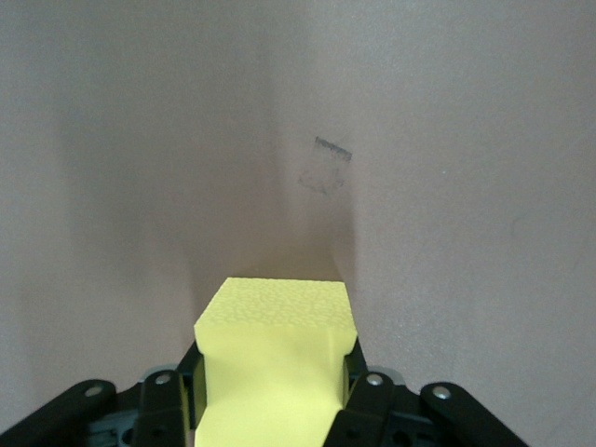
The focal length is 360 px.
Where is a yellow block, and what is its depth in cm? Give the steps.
Pixel: (276, 337)
Edge pixels: (205, 362), (342, 362)
Size in pixels = 342 - 205 = 137 px
Actual size ≈ 4.9 cm
Distance = focal length * actual size / size in pixels = 360 * 4.9 / 137 = 12.9 cm
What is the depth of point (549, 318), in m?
0.18
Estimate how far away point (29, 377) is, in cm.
19.7
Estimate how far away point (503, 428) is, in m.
0.09
